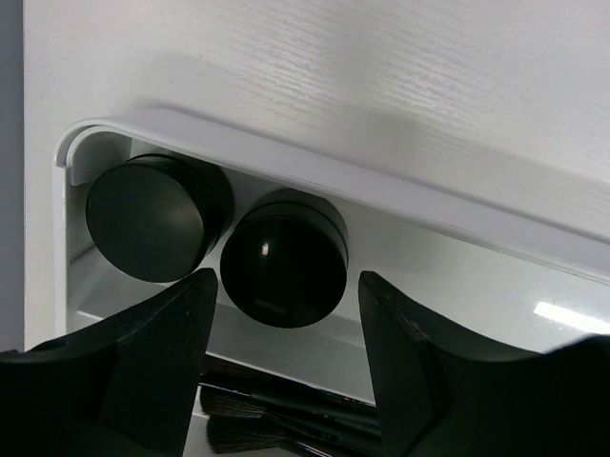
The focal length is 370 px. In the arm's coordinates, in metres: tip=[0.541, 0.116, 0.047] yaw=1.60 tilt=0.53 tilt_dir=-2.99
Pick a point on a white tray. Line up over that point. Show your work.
White tray: pixel (457, 214)
Spot straight below the gripper: (287, 277)
Error right in the image ~ 0.062 m
Error up in the image ~ 0.029 m
Image right, in the arm's axes = (cos(yaw), sin(yaw)) = (cos(1.60), sin(1.60)) = (-0.029, 1.000)
Image up, in the arm's axes = (-sin(yaw), cos(yaw)) = (-1.000, -0.029)
Move = error right * image right + error up * image up = 0.062 * (-0.029, 1.000) + 0.029 * (-1.000, -0.029) = (-0.031, 0.061) m
Target = tip + move = (0.541, 0.116) + (-0.031, 0.061) = (0.510, 0.177) m
Distance to move = sqrt((-0.031)**2 + 0.061**2) = 0.068 m
Already lined up (within 0.02 m)? 0.068 >= 0.02, so no
